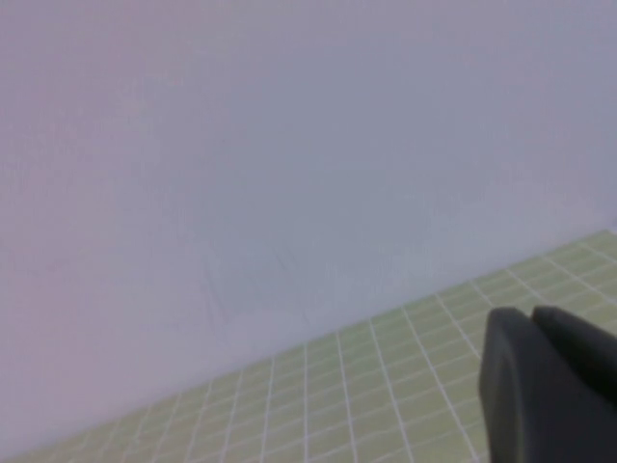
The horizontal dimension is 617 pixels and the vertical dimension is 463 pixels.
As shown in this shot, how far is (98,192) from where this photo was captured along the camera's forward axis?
2.379ft

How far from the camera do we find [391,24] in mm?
661

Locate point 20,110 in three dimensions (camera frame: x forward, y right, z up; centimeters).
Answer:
(68.3, -32.6, 14.9)

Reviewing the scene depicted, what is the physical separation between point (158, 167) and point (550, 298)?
47.8cm

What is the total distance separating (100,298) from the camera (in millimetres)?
777

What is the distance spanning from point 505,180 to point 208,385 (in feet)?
1.498

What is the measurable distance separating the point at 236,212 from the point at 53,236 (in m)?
0.235

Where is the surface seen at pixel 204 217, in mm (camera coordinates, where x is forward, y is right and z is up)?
(741, -122, 26)

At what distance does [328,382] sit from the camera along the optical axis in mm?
639

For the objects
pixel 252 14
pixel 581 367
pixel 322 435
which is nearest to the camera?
pixel 581 367

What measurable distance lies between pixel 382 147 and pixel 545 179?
0.208 metres

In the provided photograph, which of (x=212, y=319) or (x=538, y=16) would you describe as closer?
(x=538, y=16)

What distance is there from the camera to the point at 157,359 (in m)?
0.800

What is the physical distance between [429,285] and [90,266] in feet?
1.462

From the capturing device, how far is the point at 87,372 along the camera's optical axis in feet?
2.633

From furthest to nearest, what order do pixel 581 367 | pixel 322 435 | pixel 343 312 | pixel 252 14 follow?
pixel 343 312
pixel 252 14
pixel 322 435
pixel 581 367

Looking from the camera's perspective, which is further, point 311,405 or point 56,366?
point 56,366

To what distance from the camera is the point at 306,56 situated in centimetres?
66.8

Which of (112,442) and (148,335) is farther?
(148,335)

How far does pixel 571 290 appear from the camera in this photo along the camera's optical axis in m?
0.633

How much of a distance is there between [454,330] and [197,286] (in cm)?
33.7

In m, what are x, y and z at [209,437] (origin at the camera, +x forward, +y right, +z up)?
(0.625, -0.097, -0.214)

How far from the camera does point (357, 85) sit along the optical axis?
681 mm
